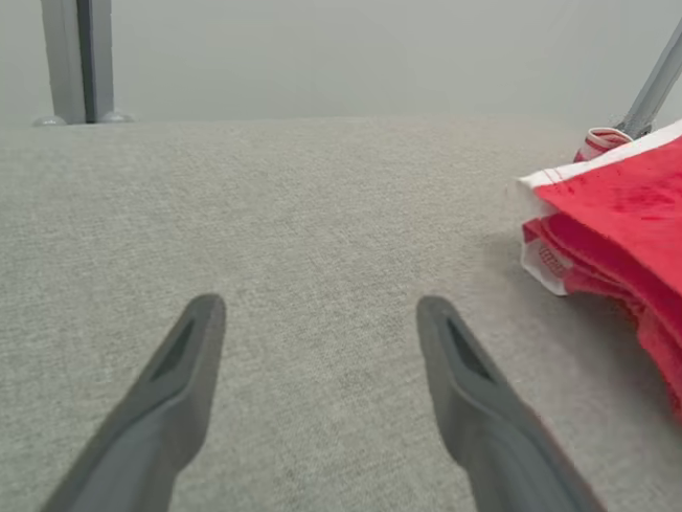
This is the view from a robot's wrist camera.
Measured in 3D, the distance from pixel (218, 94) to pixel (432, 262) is 19.3in.
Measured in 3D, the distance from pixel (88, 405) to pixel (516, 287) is 7.1in.
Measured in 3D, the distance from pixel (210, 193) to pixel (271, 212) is 1.2in.
